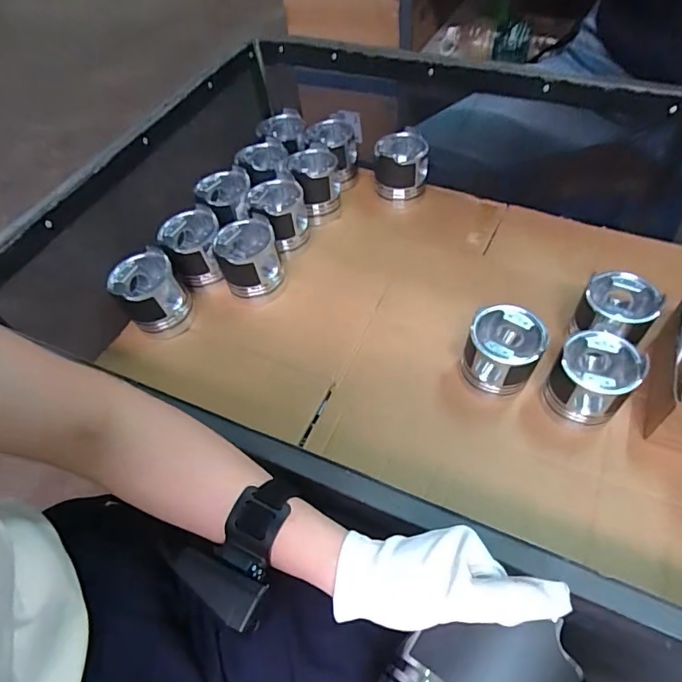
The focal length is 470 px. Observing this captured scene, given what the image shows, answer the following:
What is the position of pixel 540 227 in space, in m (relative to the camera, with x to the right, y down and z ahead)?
(0.376, -0.207, 0.906)

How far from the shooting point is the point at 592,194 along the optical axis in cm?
93.1

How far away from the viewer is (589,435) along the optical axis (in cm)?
61.7

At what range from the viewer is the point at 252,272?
75.4 cm

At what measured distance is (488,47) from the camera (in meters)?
1.456

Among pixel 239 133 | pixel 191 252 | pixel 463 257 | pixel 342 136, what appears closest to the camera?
pixel 191 252

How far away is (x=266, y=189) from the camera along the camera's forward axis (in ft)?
2.816

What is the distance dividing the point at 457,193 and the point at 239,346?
0.541 meters

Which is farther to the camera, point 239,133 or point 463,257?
point 239,133

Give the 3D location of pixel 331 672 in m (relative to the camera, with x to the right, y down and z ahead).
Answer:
(-0.007, 0.240, 0.317)

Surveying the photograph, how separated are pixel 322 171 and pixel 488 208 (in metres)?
0.330

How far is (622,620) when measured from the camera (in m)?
0.305

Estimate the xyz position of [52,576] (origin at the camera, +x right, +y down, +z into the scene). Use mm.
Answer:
(-189, 156, 303)

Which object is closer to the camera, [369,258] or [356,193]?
[369,258]

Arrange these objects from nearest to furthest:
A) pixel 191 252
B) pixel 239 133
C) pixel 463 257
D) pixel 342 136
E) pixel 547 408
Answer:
pixel 547 408
pixel 191 252
pixel 463 257
pixel 342 136
pixel 239 133

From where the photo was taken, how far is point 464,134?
94.4 centimetres

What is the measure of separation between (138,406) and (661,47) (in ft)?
3.441

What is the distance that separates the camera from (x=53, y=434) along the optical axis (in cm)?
32.2

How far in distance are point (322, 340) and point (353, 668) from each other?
0.506 metres

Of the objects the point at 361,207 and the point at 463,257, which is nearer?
the point at 463,257

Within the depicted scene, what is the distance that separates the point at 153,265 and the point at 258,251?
0.166 metres

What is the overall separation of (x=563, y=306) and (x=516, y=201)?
0.938ft

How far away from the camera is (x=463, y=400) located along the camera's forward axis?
0.672 metres
